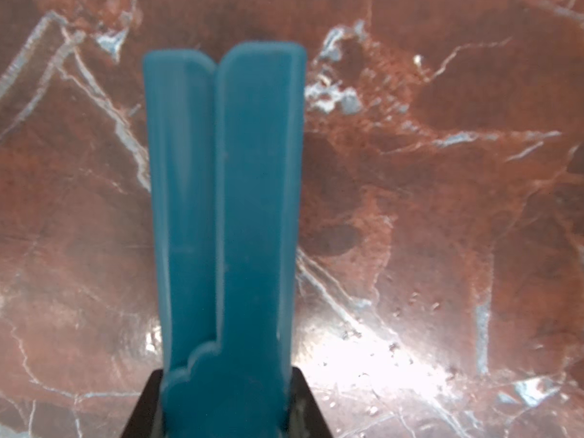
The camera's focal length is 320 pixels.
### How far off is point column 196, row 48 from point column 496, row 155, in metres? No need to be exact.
0.08 m.

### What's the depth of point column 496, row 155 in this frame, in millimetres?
97 mm.

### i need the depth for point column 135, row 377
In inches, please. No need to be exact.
4 in.

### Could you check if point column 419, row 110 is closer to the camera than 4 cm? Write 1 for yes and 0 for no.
0

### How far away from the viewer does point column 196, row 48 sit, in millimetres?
77 mm.

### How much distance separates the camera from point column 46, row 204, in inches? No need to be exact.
3 in.

